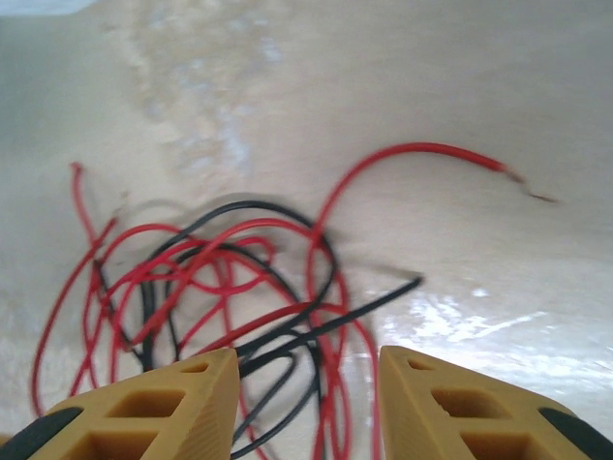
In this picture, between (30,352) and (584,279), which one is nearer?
(584,279)

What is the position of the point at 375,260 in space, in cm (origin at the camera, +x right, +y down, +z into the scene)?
(2.7, 1.2, 15.0)

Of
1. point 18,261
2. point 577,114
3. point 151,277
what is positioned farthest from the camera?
point 18,261

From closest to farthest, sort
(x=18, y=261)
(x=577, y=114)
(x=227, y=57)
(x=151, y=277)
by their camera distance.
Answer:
1. (x=577, y=114)
2. (x=227, y=57)
3. (x=151, y=277)
4. (x=18, y=261)

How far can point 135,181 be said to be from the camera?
0.655ft

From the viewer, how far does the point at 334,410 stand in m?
0.17

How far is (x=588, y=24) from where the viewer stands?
0.11 m

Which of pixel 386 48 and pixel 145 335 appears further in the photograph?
pixel 145 335

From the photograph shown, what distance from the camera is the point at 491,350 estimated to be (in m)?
0.14

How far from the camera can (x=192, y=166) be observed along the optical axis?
181 millimetres

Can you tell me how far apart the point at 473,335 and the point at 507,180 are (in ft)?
0.19

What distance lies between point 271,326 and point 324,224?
2.23 inches

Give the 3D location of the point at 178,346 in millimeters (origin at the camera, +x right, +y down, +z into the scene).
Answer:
(-69, 63, 206)

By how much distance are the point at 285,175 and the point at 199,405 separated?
0.11m

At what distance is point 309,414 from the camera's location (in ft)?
0.59

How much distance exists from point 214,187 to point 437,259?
103 millimetres

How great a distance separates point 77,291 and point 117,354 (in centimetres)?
4.9

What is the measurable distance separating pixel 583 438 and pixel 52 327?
303mm

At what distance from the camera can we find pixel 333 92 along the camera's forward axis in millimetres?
144

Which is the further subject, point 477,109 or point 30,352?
point 30,352

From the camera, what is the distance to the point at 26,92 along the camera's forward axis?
0.738ft

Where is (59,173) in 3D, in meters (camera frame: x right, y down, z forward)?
(-0.148, -0.034, 0.227)

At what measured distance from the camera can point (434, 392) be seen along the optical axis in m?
0.07
